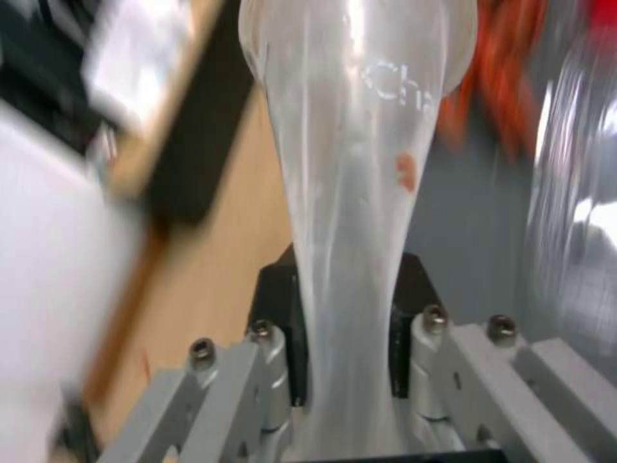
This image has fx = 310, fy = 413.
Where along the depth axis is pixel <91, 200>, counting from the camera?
30.4 cm
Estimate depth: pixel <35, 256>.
27.7 cm
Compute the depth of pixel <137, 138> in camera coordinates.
30.4 cm
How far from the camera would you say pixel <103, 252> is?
32.3 cm
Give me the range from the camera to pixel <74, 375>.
34.0 cm
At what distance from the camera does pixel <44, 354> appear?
31.1 cm
